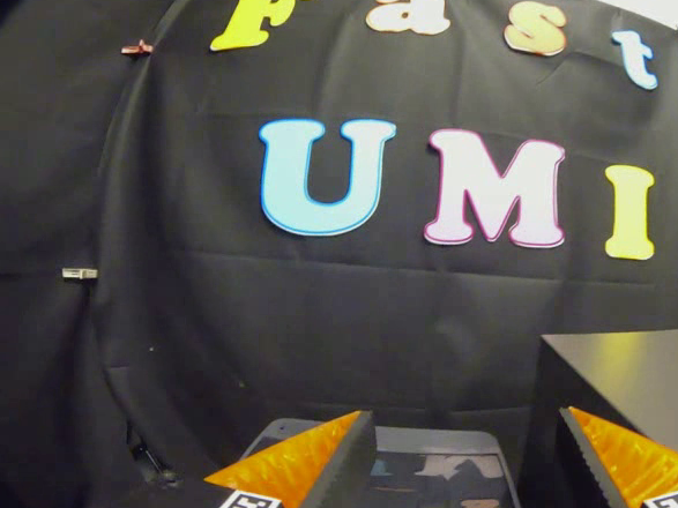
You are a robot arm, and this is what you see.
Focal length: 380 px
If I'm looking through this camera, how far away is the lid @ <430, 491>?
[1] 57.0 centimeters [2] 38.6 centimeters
[2] 38.6 centimeters
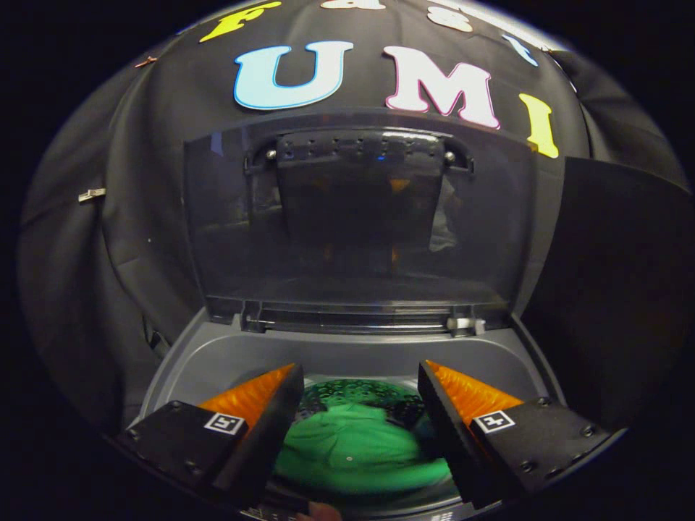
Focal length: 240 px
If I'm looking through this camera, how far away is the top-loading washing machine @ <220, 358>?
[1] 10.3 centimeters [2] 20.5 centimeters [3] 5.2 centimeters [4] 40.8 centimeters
[2] 20.5 centimeters
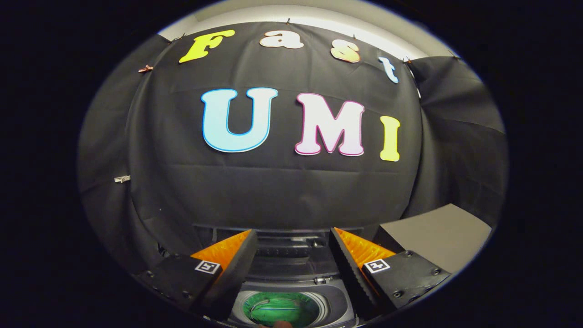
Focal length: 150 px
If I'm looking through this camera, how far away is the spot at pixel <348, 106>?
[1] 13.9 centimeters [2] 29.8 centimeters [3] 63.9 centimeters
[3] 63.9 centimeters
